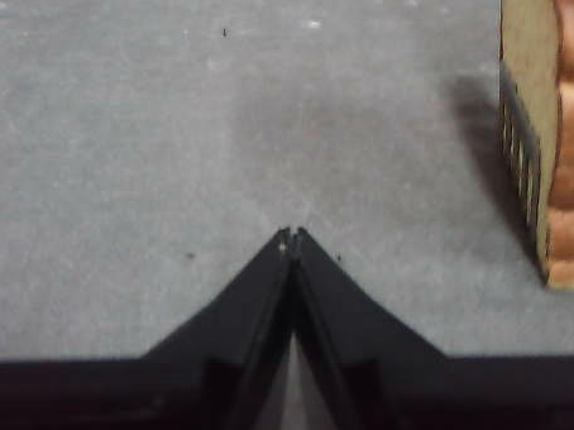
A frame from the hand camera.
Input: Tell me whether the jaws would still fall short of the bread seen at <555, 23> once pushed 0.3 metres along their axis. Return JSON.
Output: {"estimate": false}
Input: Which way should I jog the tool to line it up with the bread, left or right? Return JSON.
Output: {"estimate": "right"}
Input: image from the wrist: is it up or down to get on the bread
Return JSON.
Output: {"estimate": "up"}
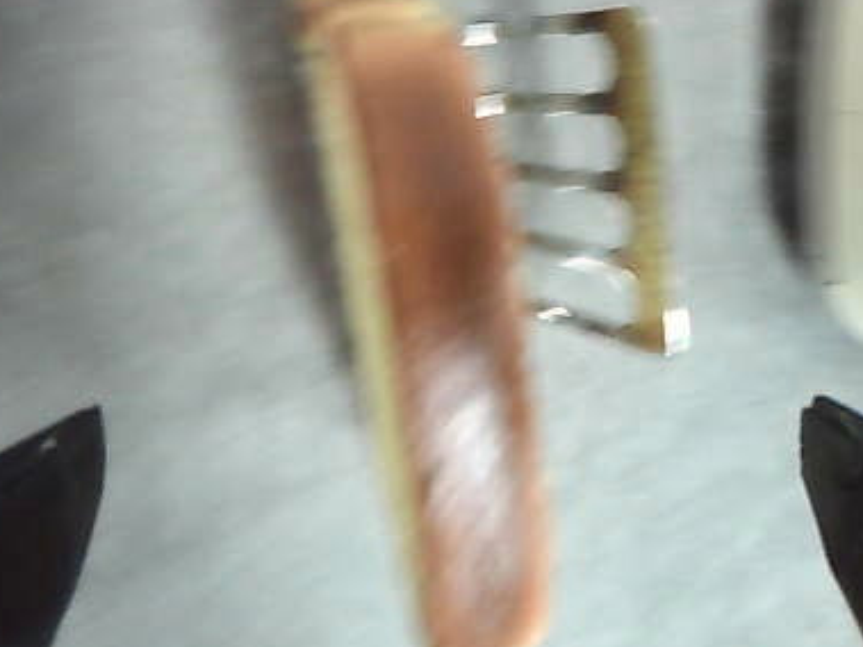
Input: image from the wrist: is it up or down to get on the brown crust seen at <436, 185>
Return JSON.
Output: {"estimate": "up"}
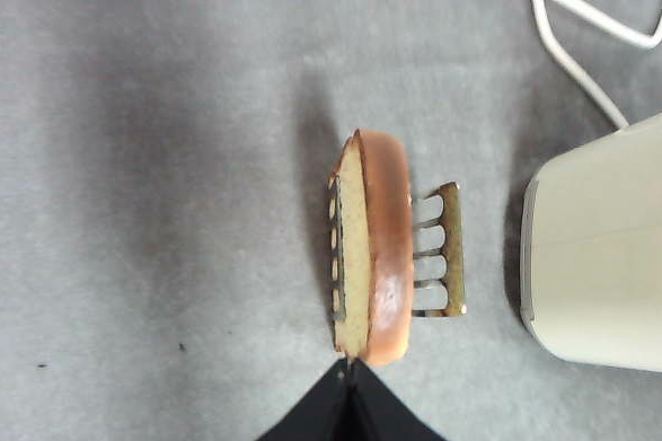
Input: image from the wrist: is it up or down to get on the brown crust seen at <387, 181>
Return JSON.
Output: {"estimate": "up"}
